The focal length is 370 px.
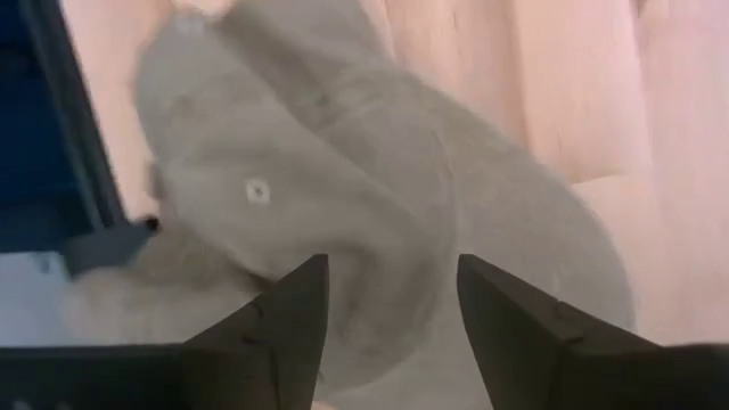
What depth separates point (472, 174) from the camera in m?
0.165

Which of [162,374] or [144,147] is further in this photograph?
[144,147]

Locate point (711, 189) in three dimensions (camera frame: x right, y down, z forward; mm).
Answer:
(144, -7, 151)

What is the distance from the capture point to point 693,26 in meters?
0.143

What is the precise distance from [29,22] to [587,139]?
284mm

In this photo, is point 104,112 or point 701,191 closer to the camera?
point 701,191

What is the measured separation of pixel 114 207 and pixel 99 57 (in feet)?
0.258

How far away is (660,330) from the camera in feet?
0.539

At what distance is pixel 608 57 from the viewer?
0.491ft

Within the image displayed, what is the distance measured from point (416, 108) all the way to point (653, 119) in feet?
0.319

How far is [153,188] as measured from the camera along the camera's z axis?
0.641 feet

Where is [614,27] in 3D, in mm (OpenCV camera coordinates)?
(102, -72, 148)

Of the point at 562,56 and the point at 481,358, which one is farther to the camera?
the point at 562,56

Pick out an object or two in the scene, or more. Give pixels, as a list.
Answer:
- pale khaki hat (342,194)

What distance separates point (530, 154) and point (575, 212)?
1.29 inches

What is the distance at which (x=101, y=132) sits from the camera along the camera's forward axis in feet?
0.644

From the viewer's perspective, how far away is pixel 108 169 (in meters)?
0.199

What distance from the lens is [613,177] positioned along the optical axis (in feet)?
0.515
